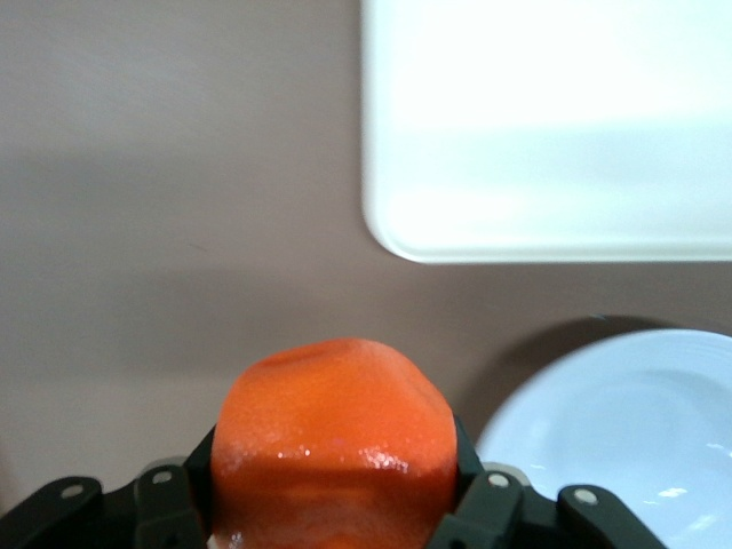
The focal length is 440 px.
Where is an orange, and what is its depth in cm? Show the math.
Position in the image: (334, 452)
Endpoints: (213, 443), (455, 443)
Size in pixels = 455 − 213 = 242 px
True size ≈ 6.7 cm
Depth = focal length × true size ÷ size in pixels = 440 × 6.7 ÷ 242 = 12.2 cm
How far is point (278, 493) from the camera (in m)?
0.11
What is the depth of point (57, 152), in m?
0.25
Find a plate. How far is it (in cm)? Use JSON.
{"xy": [626, 416], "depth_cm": 30.3}
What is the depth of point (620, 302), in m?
0.29
